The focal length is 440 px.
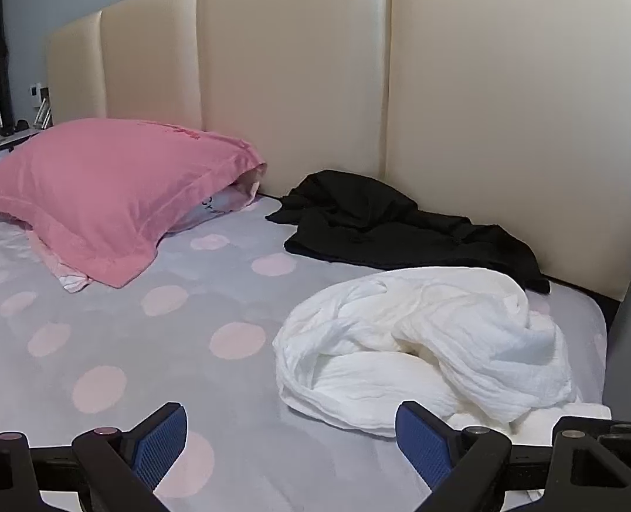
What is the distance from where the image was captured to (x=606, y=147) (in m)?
0.525

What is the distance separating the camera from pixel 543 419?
326 mm

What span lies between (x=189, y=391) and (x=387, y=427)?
0.677ft

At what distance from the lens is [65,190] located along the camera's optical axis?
74.1 cm

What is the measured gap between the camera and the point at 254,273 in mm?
656

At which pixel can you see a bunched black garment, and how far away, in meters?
(397, 225), 0.715 meters

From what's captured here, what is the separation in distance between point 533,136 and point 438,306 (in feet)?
1.208

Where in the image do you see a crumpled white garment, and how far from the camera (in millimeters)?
[426,348], 387 millimeters

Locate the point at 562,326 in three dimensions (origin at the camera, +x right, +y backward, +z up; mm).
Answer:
(340, -537, -87)

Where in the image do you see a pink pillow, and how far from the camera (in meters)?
(109, 196), 0.721 meters

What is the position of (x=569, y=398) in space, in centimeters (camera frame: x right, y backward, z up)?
(24.6, -35.9, -12.8)

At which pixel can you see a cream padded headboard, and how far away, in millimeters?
(497,79), 588 millimeters

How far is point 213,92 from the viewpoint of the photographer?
92.8cm

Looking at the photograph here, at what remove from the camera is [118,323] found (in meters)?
0.535

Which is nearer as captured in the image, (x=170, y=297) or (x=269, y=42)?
(x=170, y=297)

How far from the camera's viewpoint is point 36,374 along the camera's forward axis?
0.434 m

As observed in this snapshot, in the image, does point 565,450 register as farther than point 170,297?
No

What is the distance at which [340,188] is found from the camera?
0.771 metres

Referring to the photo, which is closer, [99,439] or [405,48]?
[99,439]

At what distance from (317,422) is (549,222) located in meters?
0.476

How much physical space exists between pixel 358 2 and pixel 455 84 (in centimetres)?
21.7
